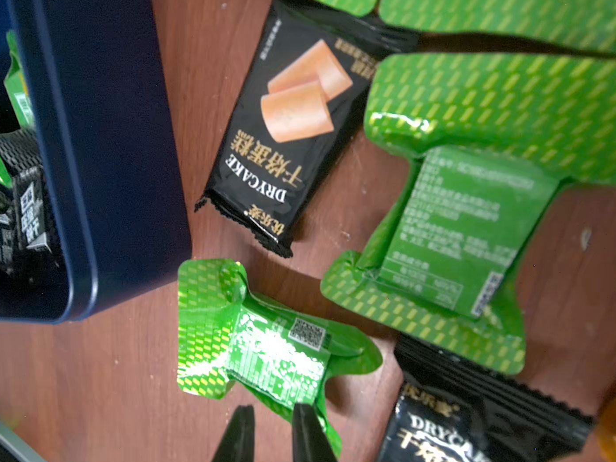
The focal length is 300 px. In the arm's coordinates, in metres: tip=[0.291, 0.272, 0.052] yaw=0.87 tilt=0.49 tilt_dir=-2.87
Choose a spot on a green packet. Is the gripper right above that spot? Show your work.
Green packet: pixel (506, 128)
Going straight down, the gripper lands at: (303, 388)
Offset right in the image ≈ 0.055 m
Offset up in the image ≈ 0.084 m
Image right, in the arm's axes = (cos(yaw), sin(yaw)) = (cos(0.87), sin(0.87)) = (0.645, 0.764)
Image up, in the arm's axes = (-sin(yaw), cos(yaw)) = (-0.764, 0.645)
Move = offset right × image right + offset up × image up = 0.055 × (0.645, 0.764) + 0.084 × (-0.764, 0.645) = (-0.029, 0.096) m
Goal = tip + move = (0.291, 0.272) + (-0.029, 0.096) = (0.262, 0.368) m
Length of the move = √((-0.029)² + 0.096²) = 0.100 m
Lined up (within 0.02 m)? 0.100 ≥ 0.02, so no
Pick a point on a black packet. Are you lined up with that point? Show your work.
Black packet: pixel (265, 180)
Going straight down, the gripper lands at: (303, 388)
Offset right in the image ≈ -0.017 m
Offset up in the image ≈ 0.072 m
Image right, in the arm's axes = (cos(yaw), sin(yaw)) = (cos(0.87), sin(0.87)) = (0.645, 0.764)
Image up, in the arm's axes = (-sin(yaw), cos(yaw)) = (-0.764, 0.645)
Move = offset right × image right + offset up × image up = -0.017 × (0.645, 0.764) + 0.072 × (-0.764, 0.645) = (-0.066, 0.033) m
Goal = tip + move = (0.291, 0.272) + (-0.066, 0.033) = (0.225, 0.305) m
Length of the move = √((-0.066)² + 0.033²) = 0.074 m
Lined up (within 0.02 m)? 0.074 ≥ 0.02, so no
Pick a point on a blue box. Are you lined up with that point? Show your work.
Blue box: pixel (88, 40)
Going straight down, the gripper lands at: (303, 388)
Offset right in the image ≈ -0.079 m
Offset up in the image ≈ 0.119 m
Image right, in the arm's axes = (cos(yaw), sin(yaw)) = (cos(0.87), sin(0.87)) = (0.645, 0.764)
Image up, in the arm's axes = (-sin(yaw), cos(yaw)) = (-0.764, 0.645)
Move = offset right × image right + offset up × image up = -0.079 × (0.645, 0.764) + 0.119 × (-0.764, 0.645) = (-0.142, 0.016) m
Goal = tip + move = (0.291, 0.272) + (-0.142, 0.016) = (0.149, 0.288) m
Length of the move = √((-0.142)² + 0.016²) = 0.143 m
Lined up (within 0.02 m)? 0.143 ≥ 0.02, so no
